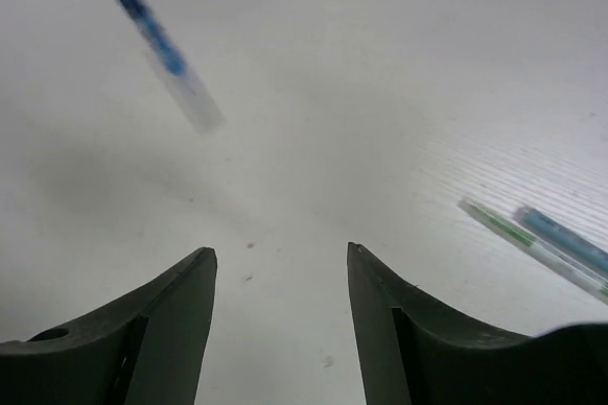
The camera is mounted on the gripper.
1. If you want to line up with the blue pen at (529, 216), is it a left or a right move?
right
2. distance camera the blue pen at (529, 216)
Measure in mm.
280 mm
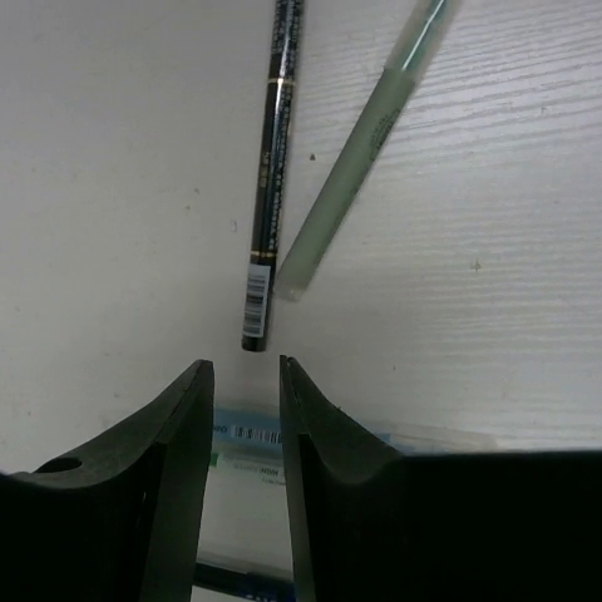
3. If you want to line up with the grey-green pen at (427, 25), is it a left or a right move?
right
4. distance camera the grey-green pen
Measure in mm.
157 mm
